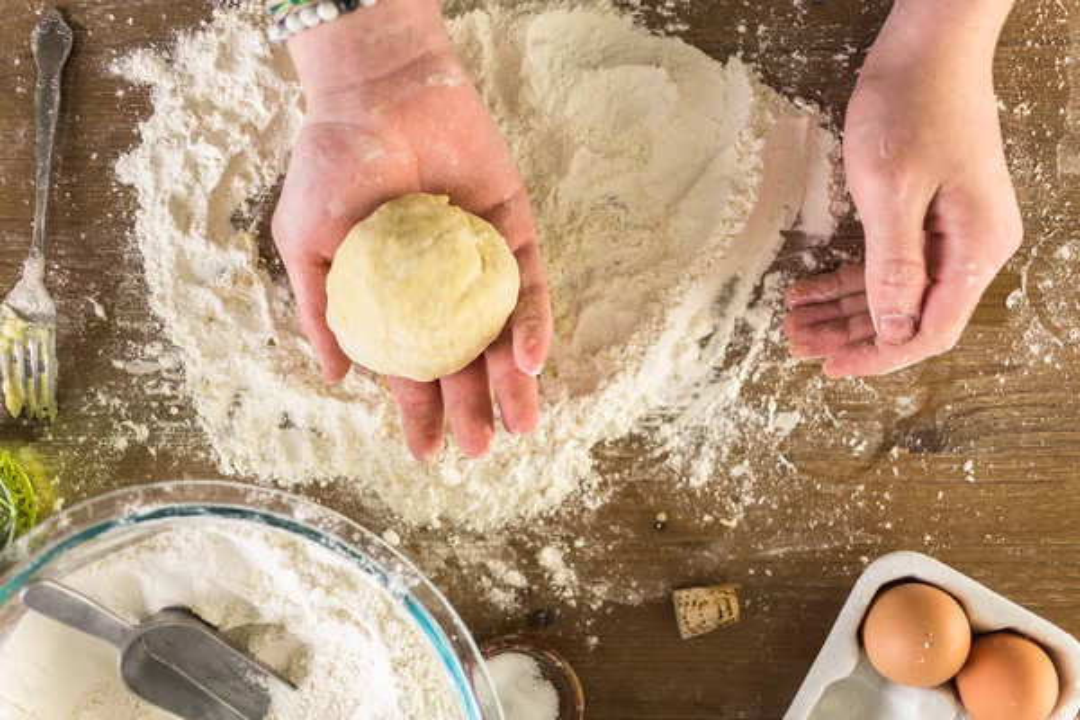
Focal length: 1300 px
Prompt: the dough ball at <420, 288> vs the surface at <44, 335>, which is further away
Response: surface at <44, 335>

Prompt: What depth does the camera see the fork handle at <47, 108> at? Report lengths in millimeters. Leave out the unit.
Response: 612

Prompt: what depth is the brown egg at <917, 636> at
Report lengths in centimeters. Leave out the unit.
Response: 55.9

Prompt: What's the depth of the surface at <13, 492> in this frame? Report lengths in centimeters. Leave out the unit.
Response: 60.6

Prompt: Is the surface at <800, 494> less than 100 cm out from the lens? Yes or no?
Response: Yes

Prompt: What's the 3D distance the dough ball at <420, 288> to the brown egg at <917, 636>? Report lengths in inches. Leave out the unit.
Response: 10.2

